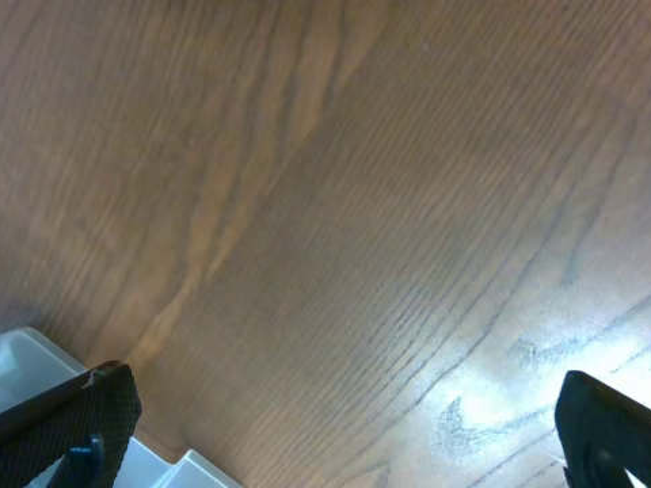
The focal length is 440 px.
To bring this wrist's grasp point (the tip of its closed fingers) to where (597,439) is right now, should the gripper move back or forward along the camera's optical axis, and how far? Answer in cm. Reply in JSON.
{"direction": "back", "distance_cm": 1.8}

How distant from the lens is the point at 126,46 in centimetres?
28.6

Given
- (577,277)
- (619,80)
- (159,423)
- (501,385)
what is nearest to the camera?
(619,80)

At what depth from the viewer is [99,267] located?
33.0cm

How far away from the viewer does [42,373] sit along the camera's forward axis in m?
0.34

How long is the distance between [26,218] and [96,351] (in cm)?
11.4

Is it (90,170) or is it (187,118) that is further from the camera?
(90,170)

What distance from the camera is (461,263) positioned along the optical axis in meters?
0.27

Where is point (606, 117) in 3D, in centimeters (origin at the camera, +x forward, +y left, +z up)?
(23.1, -15.3, 6.9)

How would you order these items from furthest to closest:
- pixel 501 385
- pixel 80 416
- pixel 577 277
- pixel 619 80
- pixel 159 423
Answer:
pixel 159 423, pixel 501 385, pixel 577 277, pixel 619 80, pixel 80 416

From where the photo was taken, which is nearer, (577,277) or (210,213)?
(577,277)

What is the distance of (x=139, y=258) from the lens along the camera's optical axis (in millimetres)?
320

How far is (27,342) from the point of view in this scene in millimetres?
350

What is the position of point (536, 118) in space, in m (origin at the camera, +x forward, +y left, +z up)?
(0.240, -0.118, 0.070)

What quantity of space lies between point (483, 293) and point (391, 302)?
2.27 inches

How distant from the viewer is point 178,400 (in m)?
0.34

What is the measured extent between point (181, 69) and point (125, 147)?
67 mm

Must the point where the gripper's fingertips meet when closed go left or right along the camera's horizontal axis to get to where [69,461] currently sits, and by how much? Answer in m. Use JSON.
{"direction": "left", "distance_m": 0.051}

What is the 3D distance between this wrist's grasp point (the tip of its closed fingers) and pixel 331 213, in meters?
0.19

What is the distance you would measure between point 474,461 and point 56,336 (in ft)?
1.08

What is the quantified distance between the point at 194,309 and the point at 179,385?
0.07 metres

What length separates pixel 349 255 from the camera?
28.3cm

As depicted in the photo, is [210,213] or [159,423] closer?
[210,213]

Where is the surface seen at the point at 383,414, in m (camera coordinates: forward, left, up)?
(0.304, -0.040, -0.118)

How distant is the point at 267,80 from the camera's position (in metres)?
0.27

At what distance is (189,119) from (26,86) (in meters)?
0.12

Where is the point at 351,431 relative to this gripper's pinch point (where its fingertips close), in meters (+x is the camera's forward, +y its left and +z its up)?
(0.218, -0.016, -0.099)
